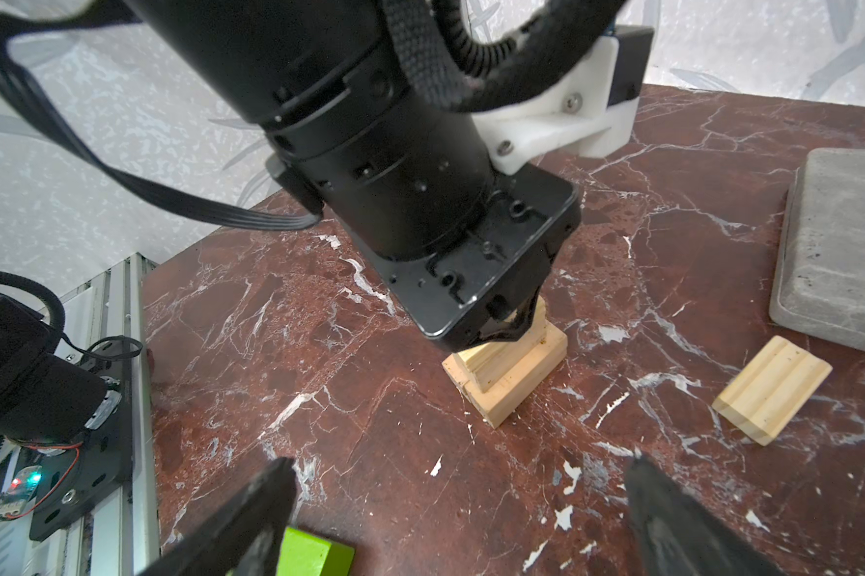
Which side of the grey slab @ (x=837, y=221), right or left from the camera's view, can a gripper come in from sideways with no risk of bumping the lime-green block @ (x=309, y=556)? right
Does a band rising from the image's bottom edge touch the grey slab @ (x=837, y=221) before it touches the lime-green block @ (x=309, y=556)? no
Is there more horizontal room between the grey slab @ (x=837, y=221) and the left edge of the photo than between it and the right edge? yes
